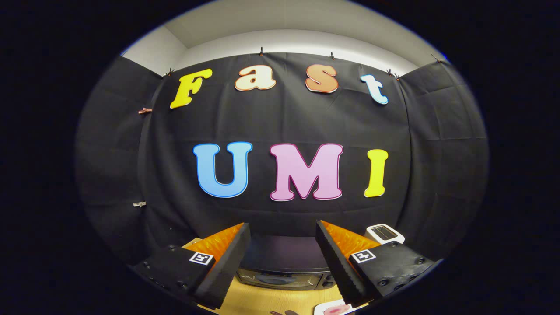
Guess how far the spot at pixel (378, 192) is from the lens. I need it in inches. Close to 25.9 inches.
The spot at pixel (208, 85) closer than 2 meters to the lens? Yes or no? Yes
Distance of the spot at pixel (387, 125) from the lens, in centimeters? Roughly 66.4 centimeters.
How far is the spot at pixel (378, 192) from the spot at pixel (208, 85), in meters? roughly 1.241 meters
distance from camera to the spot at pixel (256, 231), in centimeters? That's 63.7 centimeters.
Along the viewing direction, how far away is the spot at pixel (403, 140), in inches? About 26.2 inches from the camera.
